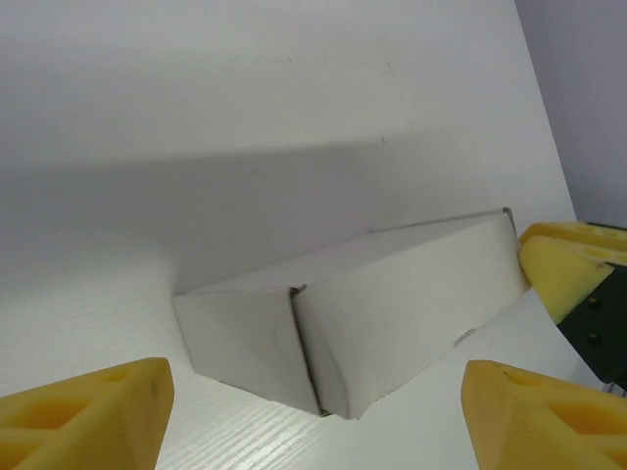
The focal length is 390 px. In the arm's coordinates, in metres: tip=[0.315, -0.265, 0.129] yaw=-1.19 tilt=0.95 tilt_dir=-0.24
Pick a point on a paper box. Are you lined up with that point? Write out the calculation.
Paper box: at (372, 304)
Where the gripper would land if lowered vertically: (164, 357)
Offset right in the image ≈ 0.040 m
Offset up in the image ≈ 0.020 m
Image right, in the arm's axes = (cos(yaw), sin(yaw)) = (cos(-1.19), sin(-1.19)) = (0.372, -0.928)
Image up, in the arm's axes = (-sin(yaw), cos(yaw)) = (0.928, 0.372)
Move = offset right × image right + offset up × image up = 0.040 × (0.372, -0.928) + 0.020 × (0.928, 0.372) = (0.033, -0.030) m
New position = tip + move = (0.315, -0.265) + (0.033, -0.030) = (0.348, -0.295) m
Distance to move = √(0.033² + (-0.030)²) = 0.045 m
Lined up (within 0.02 m)? 0.045 ≥ 0.02, so no
